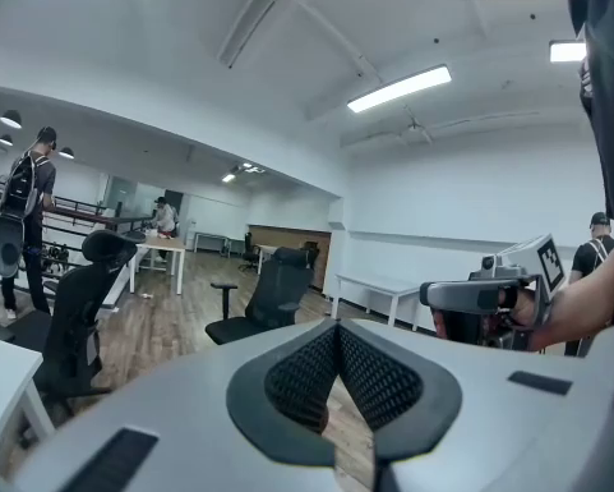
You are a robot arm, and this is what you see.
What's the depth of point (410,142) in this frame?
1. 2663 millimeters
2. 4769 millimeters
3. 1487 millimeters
1. 2663 millimeters
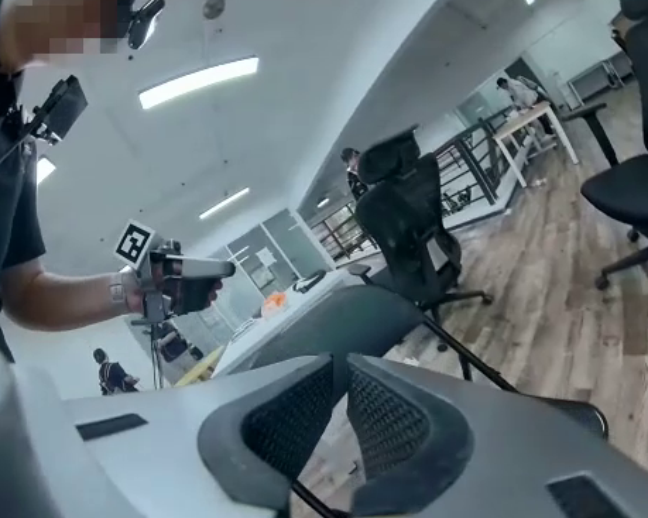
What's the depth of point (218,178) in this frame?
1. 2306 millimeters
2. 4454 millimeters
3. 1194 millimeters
2. 4454 millimeters
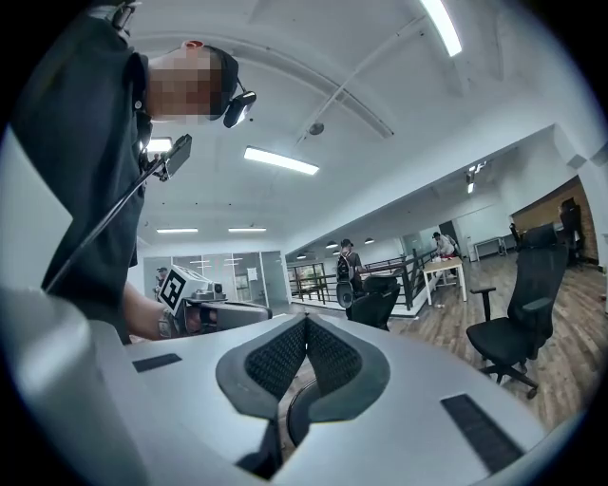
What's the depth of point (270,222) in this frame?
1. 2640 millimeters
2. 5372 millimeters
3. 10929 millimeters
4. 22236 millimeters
2. 5372 millimeters
